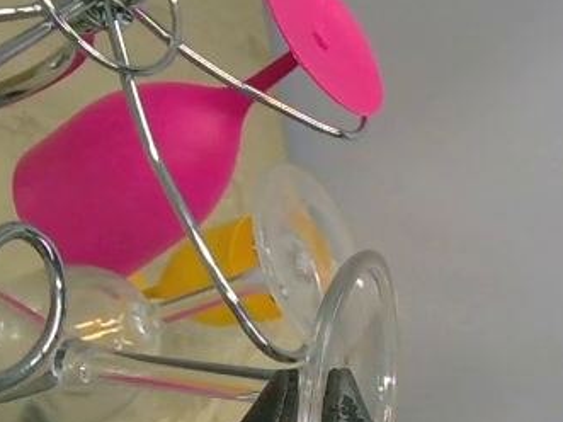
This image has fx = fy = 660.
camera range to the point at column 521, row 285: 0.752 meters.
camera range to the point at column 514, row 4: 0.795 meters.
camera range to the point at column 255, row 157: 0.835 meters.
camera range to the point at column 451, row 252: 0.804 meters.
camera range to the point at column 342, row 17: 0.302 meters.
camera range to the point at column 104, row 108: 0.333 meters.
